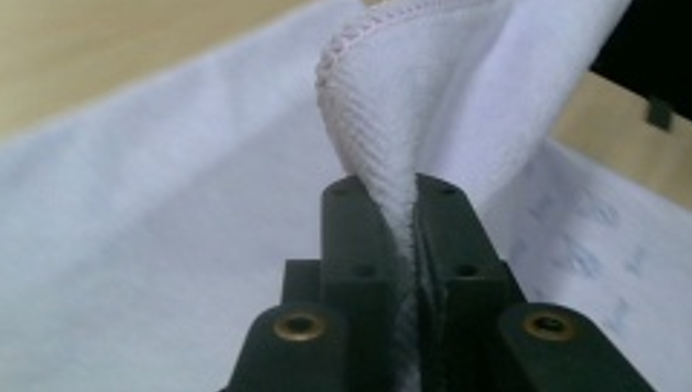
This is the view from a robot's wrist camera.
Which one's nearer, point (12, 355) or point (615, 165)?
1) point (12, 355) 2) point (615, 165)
1)
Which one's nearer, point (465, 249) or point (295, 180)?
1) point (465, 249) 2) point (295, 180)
1)
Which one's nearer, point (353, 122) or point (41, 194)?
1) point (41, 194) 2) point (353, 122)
2)
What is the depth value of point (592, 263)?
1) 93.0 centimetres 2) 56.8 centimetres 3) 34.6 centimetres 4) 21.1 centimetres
3)
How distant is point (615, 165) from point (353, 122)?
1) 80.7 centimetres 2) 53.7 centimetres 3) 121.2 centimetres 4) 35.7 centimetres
4)
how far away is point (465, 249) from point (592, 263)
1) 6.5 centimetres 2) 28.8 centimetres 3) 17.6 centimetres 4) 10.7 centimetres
2)
